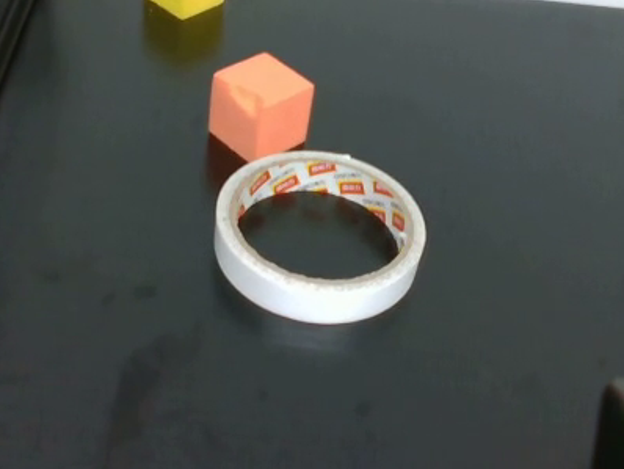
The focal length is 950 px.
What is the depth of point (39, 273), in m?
0.428
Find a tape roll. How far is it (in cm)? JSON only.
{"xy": [297, 297], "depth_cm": 43.0}
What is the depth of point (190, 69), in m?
0.572
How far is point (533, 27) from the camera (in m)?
0.682
